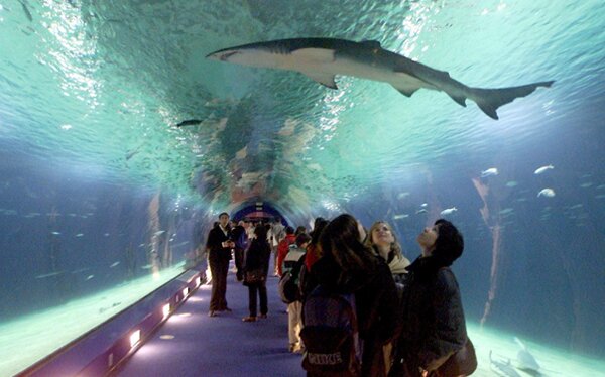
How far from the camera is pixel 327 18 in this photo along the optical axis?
4.40m

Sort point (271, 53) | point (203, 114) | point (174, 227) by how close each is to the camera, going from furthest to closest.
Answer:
point (174, 227) > point (203, 114) > point (271, 53)

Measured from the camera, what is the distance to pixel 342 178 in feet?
53.9

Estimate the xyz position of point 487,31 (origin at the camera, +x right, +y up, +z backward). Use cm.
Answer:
(262, 222, -503)

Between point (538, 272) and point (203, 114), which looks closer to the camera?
point (203, 114)

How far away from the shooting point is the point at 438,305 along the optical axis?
2.31m

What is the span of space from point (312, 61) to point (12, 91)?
23.7 feet

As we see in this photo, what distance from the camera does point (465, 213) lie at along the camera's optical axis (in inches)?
2024

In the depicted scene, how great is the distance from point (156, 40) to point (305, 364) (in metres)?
4.46

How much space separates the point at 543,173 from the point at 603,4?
105 feet

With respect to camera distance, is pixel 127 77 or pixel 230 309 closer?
pixel 127 77

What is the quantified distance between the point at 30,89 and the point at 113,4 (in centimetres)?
455

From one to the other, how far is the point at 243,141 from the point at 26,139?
7299 millimetres

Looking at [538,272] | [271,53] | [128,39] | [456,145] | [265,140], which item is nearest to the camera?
[271,53]

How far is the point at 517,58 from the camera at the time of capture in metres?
6.13

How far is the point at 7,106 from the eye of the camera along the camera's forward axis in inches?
329

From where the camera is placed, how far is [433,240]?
2555 mm

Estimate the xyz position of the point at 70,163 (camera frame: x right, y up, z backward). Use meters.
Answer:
(-9.75, 1.04, -14.89)

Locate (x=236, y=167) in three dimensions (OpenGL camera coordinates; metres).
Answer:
(-2.70, 0.85, -14.53)

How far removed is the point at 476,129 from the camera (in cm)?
1181

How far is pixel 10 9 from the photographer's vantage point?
4062 millimetres

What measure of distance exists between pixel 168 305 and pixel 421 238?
255 inches

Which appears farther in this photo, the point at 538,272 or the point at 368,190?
the point at 538,272
